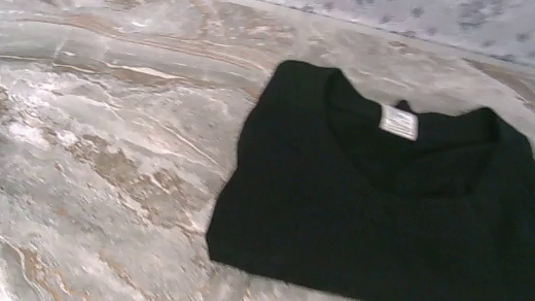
Which side edge, right or left, could the small white tag at pixel 397,122 reach with the shorter sideways trip?
right
Would the black t-shirt at pixel 393,207 be left of centre in a horizontally flipped copy of this image?
yes
